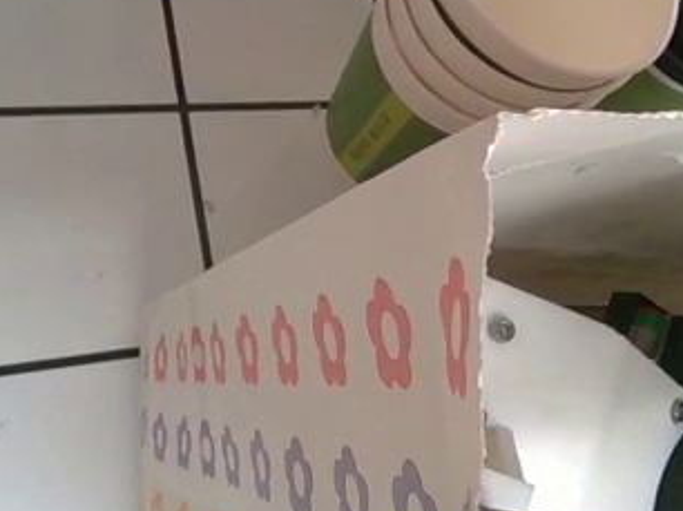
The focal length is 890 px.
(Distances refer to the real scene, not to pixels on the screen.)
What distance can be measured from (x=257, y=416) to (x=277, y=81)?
9.65 inches

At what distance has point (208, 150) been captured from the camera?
1.243 feet

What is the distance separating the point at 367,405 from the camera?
125mm

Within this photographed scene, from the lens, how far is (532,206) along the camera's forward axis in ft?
0.492

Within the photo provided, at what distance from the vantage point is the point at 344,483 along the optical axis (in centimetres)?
13.2

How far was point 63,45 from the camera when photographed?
0.373m

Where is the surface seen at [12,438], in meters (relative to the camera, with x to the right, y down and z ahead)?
(-0.114, 0.064, 0.324)

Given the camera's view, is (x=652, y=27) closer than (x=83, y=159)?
Yes

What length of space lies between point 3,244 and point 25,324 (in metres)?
0.031

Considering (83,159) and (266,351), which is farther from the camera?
(83,159)

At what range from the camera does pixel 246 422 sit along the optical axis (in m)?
0.187

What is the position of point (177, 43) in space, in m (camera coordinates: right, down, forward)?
(-0.069, -0.091, 0.389)

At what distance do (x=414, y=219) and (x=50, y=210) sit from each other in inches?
10.51

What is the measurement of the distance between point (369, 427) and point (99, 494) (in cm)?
23.0

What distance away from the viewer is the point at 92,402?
13.23 inches

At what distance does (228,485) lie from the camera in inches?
7.86

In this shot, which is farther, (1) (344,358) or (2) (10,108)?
(2) (10,108)

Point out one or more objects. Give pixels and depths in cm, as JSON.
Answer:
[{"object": "white paper bag", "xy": [304, 387], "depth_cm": 15.1}]
